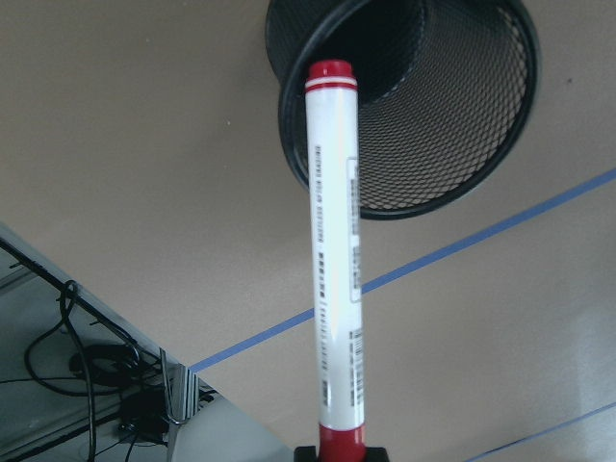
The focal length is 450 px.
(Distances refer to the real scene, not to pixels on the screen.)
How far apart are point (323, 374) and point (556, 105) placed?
0.24 m

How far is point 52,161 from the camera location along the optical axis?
0.25 m

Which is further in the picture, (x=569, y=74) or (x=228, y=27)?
(x=569, y=74)

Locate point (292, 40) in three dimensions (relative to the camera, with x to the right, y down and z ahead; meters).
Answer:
(-0.006, -0.076, 0.177)

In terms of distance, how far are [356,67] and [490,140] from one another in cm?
9.5

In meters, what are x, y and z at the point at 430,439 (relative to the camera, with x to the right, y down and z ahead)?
(0.150, 0.253, 0.547)

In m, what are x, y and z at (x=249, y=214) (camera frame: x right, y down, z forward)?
(-0.039, -0.012, 0.298)

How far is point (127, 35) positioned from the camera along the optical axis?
0.22 meters

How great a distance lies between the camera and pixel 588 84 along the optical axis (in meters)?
0.28

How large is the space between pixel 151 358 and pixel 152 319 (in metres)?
1.27

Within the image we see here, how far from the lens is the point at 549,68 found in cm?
26.5

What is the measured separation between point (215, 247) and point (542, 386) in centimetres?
42.0

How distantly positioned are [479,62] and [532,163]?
149 millimetres

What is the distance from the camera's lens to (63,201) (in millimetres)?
270

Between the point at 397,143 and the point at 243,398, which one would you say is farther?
the point at 243,398

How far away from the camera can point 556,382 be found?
0.51 meters

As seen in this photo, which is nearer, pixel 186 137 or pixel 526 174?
pixel 186 137

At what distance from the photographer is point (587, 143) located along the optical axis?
0.30 m

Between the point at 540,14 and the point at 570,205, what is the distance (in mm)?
154

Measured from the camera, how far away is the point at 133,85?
23.4cm

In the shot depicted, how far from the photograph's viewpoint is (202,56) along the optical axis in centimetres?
23.1

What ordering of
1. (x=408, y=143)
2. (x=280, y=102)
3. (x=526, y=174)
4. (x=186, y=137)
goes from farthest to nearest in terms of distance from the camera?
1. (x=526, y=174)
2. (x=186, y=137)
3. (x=408, y=143)
4. (x=280, y=102)

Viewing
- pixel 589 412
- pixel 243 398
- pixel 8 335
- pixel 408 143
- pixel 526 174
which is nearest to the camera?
pixel 408 143
